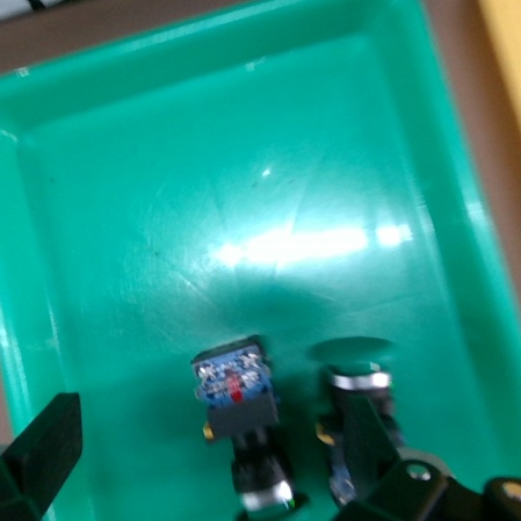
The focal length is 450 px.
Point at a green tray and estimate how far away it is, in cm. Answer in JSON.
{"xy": [201, 183], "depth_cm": 25.0}
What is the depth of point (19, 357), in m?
0.230
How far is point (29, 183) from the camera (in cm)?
25.8
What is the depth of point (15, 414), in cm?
22.3
